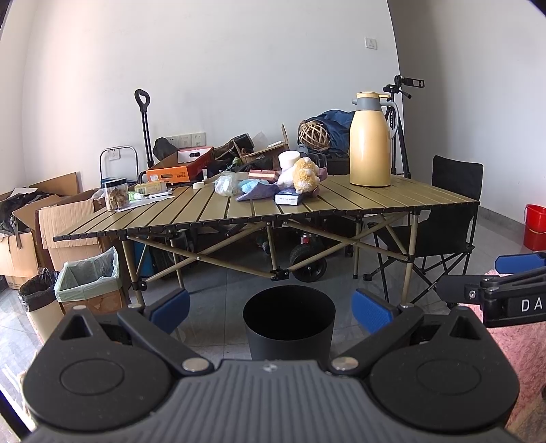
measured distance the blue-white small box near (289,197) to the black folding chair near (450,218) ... 72.3cm
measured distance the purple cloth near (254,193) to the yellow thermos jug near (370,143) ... 40.1cm
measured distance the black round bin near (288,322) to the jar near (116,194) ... 65.3cm
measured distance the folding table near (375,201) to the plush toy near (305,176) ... 18.8cm
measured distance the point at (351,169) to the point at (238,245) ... 100.4cm
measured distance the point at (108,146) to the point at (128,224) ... 126.0cm
